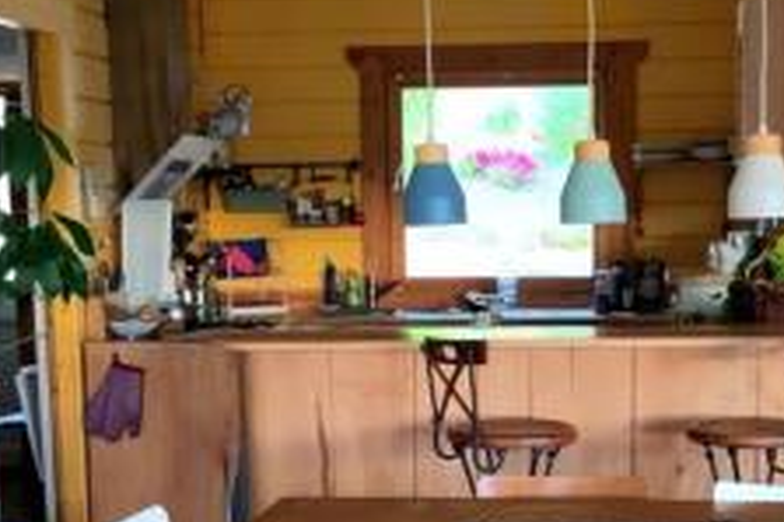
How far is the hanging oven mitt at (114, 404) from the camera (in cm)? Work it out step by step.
Edge pixels: (115, 355), (115, 442)
Real size ≈ 34.2 cm
Size in pixels = 442 − 355 = 87 px
Focal length ≈ 1570 px
Depth = focal length × real size / size in pixels = 1570 × 34.2 / 87 = 617.2 cm
